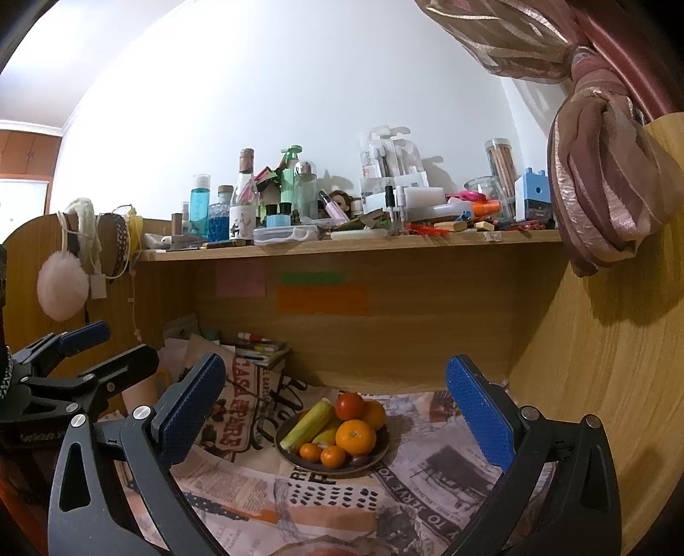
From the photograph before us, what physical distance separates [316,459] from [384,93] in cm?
73.7

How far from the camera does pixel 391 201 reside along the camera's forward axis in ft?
1.006

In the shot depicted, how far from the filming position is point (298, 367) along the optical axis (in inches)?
23.48

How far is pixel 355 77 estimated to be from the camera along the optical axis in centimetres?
49.8

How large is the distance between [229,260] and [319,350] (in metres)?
0.309

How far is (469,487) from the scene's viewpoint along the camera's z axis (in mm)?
252

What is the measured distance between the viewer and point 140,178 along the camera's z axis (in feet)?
2.327

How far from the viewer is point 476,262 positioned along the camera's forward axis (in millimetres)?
470

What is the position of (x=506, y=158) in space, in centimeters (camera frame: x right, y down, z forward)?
(31.1, -22.6, 36.4)

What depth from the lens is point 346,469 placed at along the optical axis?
0.319m

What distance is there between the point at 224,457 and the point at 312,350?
30.8 centimetres

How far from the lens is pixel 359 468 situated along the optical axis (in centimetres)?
31.3

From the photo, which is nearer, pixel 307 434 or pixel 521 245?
pixel 307 434

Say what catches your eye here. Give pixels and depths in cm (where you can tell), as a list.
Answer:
- red tomato (349, 405): 39.1 cm
- fluffy pompom (62, 291)
- dark round plate (376, 457): 34.1 cm
- green corn cob (307, 424): 38.2 cm

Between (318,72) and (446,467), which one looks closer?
(446,467)

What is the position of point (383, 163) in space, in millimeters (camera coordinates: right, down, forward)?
(91, -225, 454)

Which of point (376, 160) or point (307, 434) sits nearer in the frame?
point (307, 434)

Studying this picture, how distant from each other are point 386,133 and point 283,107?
298 millimetres
